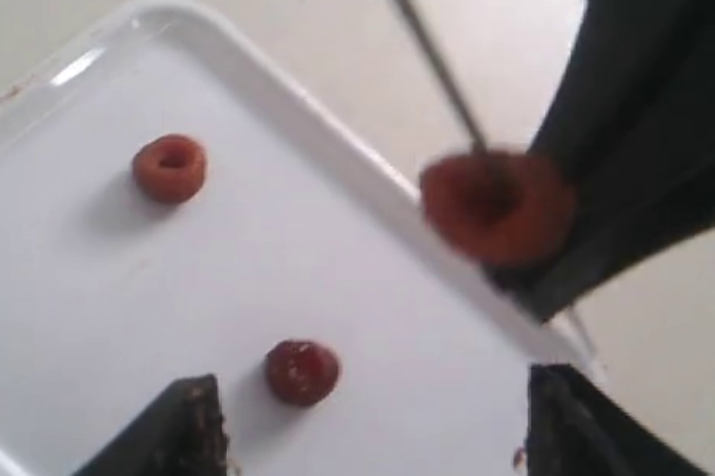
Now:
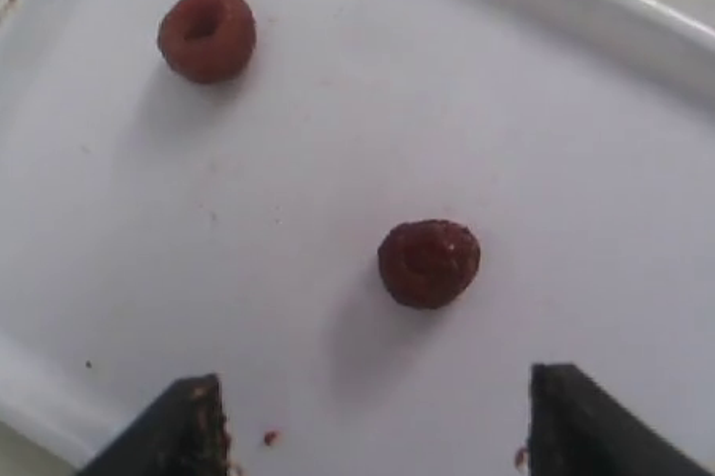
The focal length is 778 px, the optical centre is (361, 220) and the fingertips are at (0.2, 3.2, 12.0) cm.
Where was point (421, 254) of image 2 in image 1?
[306, 361]
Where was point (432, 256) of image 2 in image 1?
[313, 364]
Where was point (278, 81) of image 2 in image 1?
[209, 215]
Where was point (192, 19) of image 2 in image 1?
[168, 153]
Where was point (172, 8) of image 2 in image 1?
[153, 141]
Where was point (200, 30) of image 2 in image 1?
[171, 162]
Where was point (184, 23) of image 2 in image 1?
[162, 153]
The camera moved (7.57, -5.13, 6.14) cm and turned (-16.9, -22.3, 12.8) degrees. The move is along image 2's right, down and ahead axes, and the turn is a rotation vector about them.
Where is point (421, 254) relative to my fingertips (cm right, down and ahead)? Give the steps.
Match in image 1: (306, 361)
Lens distortion: small
With the camera's turn undone = (306, 361) rotated by (16.9, 22.3, -12.8) degrees = (625, 103)
Shift in x = 625 − 421 = 204 px
Pixels from centre = 625 − 361 = 264 px
Depth = (focal length × move right − pixels from centre × move ahead) / shift = (778 × 7.57 − 264 × 6.14) / 204 = (5889.46 − 1620.96) / 204 = 4268.5 / 204 = 20.9 cm
Right of the camera = (x − centre x) × depth / focal length = (421 − 361) × 20.9 / 778 = 1.6 cm
Down from the camera = (y − centre y) × depth / focal length = (254 − 220) × 20.9 / 778 = 0.9 cm
From the fingertips = (right, down, depth) − fingertips = (1.6, 0.9, 20.9) − (0.2, 3.2, 12.0) = (1.4, -2.3, 8.9) cm
Between the fingers? no
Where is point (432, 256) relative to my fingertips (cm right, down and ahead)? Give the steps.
Match in image 1: (313, 364)
Lens distortion: small
With the camera's turn undone = (313, 364) rotated by (16.9, 22.3, -12.8) degrees = (633, 105)
Shift in x = 633 − 432 = 201 px
Pixels from centre = 633 − 361 = 272 px
Depth = (focal length × move right − pixels from centre × move ahead) / shift = (778 × 7.57 − 272 × 6.14) / 201 = (5889.46 − 1670.08) / 201 = 4219.38 / 201 = 21.0 cm
Right of the camera = (x − centre x) × depth / focal length = (432 − 361) × 21.0 / 778 = 1.9 cm
Down from the camera = (y − centre y) × depth / focal length = (256 − 220) × 21.0 / 778 = 1.0 cm
From the fingertips = (right, down, depth) − fingertips = (1.9, 1.0, 21.0) − (0.2, 3.2, 12.0) = (1.7, -2.2, 9.0) cm
Between the fingers? no
